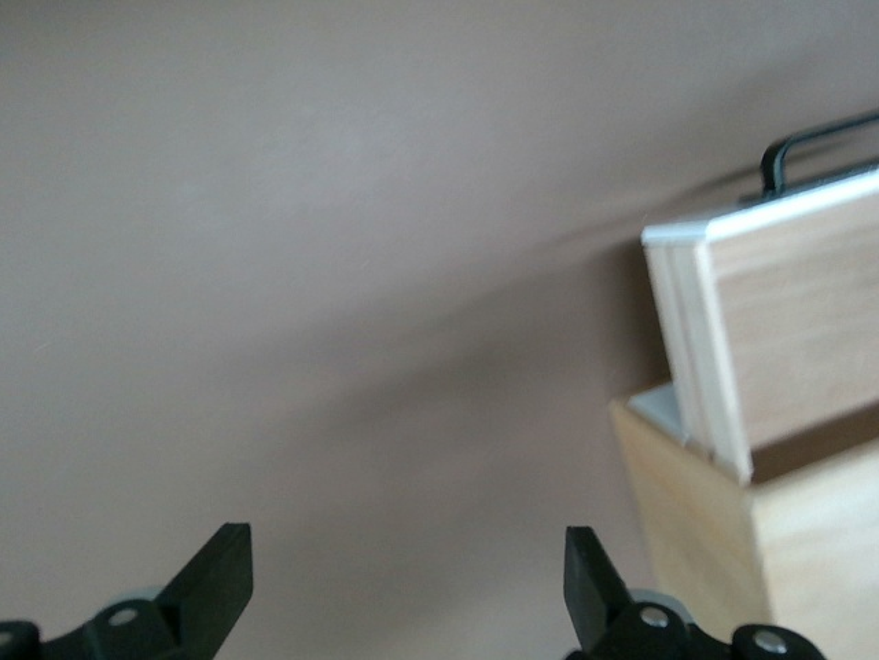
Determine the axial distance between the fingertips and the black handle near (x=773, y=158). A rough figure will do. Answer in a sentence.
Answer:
The forward offset of the black handle near (x=773, y=158) from the gripper's fingertips along the gripper's pointing direction is 278 millimeters.
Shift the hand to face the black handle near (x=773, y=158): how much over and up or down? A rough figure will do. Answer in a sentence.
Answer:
The lateral and vertical move bringing the gripper in line with the black handle near (x=773, y=158) is 275 millimeters right and 181 millimeters up.
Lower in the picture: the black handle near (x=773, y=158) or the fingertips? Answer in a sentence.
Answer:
In the picture, the fingertips appear lower than the black handle near (x=773, y=158).
